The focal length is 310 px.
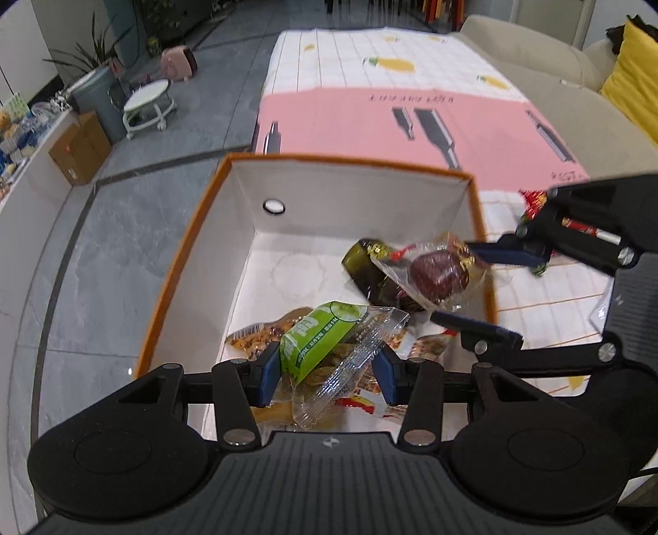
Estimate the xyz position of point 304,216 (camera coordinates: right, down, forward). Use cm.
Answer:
(-2.6, -6.1, 30.5)

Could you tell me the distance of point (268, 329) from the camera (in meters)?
0.267

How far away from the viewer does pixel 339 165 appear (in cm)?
24.2

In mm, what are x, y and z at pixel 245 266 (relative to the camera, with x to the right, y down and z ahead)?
(-90, -10, 317)

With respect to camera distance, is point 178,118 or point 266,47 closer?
point 178,118

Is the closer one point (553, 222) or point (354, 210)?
point (553, 222)

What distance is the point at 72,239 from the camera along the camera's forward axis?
89.1 cm

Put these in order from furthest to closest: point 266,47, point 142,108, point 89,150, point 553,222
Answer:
point 266,47
point 142,108
point 89,150
point 553,222

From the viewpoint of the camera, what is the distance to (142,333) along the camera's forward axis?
0.707 m

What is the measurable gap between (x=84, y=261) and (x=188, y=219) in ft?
1.461

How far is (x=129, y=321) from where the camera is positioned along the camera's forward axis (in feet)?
2.381

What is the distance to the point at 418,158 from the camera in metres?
0.399

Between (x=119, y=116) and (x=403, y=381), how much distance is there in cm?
166.4

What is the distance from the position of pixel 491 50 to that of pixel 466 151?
701mm

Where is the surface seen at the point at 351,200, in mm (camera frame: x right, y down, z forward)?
(19, -69, 275)

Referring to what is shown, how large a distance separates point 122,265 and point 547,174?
1.111m

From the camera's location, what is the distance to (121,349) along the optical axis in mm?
685

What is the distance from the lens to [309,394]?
0.130 meters

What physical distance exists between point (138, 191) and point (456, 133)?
1.095 metres

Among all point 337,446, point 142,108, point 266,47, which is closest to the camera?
point 337,446

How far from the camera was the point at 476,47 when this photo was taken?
72.2cm

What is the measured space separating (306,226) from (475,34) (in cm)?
106.2

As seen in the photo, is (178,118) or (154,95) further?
(178,118)
